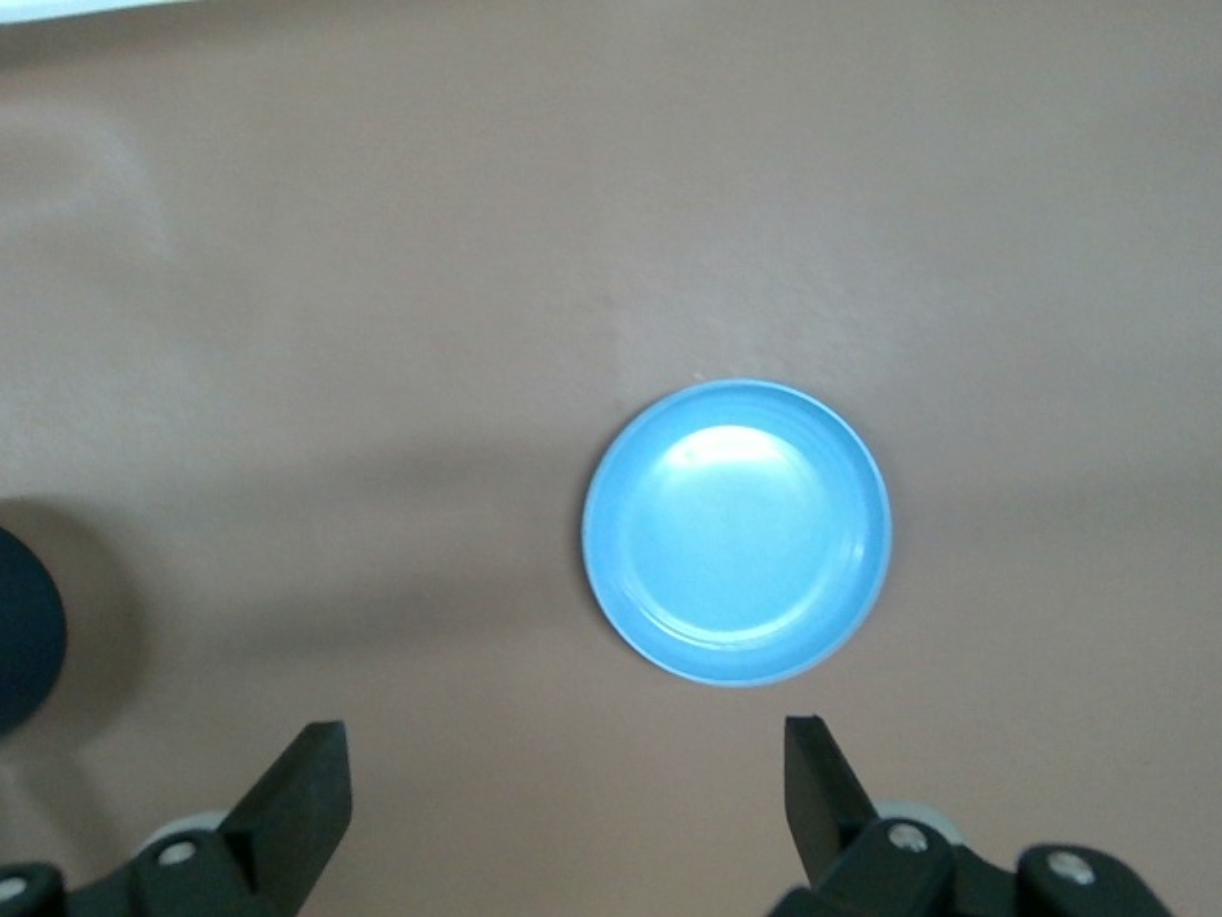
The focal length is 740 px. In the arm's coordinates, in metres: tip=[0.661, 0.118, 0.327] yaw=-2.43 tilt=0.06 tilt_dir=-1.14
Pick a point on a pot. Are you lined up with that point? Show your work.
Pot: pixel (25, 633)
Going straight down, the gripper lands at: (586, 527)
Error right in the picture ≈ -0.340 m
Error up in the picture ≈ -0.056 m
Picture right, in the arm's axes = (cos(yaw), sin(yaw)) = (cos(-2.43), sin(-2.43)) = (-0.757, -0.653)
Picture up, in the arm's axes = (-sin(yaw), cos(yaw)) = (0.653, -0.757)
Move = error right × picture right + error up × picture up = -0.340 × (-0.757, -0.653) + (-0.056) × (0.653, -0.757) = (0.221, 0.264) m
Goal = tip + move = (0.661, 0.118) + (0.221, 0.264) = (0.882, 0.382) m
Distance to move = √(0.221² + 0.264²) = 0.344 m
Lined up (within 0.02 m)? 0.344 ≥ 0.02, so no
